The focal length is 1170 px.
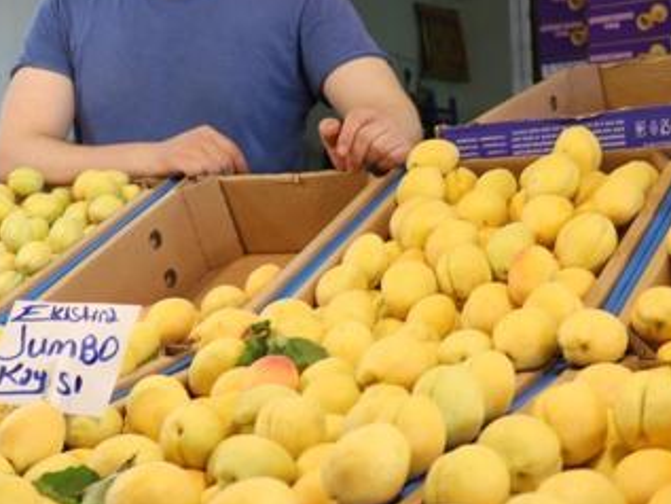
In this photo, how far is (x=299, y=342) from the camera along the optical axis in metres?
1.36

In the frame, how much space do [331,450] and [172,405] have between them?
31 cm

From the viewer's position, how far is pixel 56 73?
2.85 meters

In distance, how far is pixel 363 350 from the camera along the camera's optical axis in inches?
53.6

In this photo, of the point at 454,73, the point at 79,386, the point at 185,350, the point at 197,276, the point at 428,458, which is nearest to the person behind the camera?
the point at 428,458

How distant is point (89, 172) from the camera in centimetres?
235

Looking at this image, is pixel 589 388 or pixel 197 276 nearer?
pixel 589 388

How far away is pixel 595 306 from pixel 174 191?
3.28ft

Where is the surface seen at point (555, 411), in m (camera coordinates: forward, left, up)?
(1.05, -0.19, -0.14)

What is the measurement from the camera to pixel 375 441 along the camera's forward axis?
0.96 meters

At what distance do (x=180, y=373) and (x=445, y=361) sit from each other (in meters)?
0.35

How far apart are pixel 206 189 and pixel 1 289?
1.43 ft

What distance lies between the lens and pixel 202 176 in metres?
2.25

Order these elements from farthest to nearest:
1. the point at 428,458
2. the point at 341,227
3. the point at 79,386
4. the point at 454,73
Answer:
the point at 454,73 > the point at 341,227 > the point at 79,386 > the point at 428,458

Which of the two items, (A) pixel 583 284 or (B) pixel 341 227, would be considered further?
(B) pixel 341 227

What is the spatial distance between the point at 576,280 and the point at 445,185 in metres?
0.47

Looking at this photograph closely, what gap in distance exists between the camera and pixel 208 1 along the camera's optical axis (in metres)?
2.77

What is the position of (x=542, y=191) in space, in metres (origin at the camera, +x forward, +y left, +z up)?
(1.70, -0.30, 0.09)

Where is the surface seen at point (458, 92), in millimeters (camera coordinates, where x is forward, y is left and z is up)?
(11808, -1229, 1610)

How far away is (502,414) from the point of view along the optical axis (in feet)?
3.80

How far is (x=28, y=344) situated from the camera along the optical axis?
1311 millimetres

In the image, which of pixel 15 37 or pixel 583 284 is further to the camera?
pixel 15 37

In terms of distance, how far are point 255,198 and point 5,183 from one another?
0.66 meters
